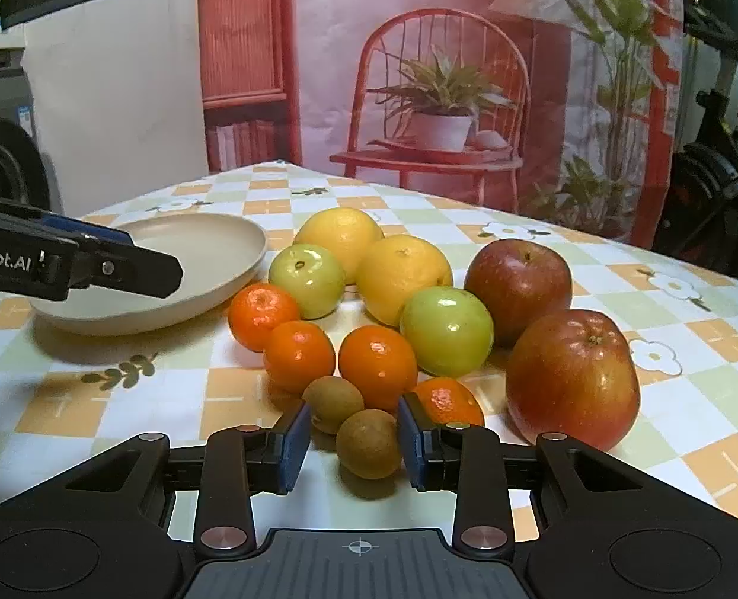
[request] Please report the distance between the lens and point <40, 127>.
a) 1.026 meters b) 2.520 meters c) 1.608 meters d) 3.950 meters
[reply] a
[request] Point <284, 384> or point <531, 146>: which one is farther away from the camera?
a) point <284, 384> b) point <531, 146>
[reply] b
[request] Point <40, 127> and point <221, 45>: distance?
a) 0.757 meters b) 1.661 meters
[reply] a
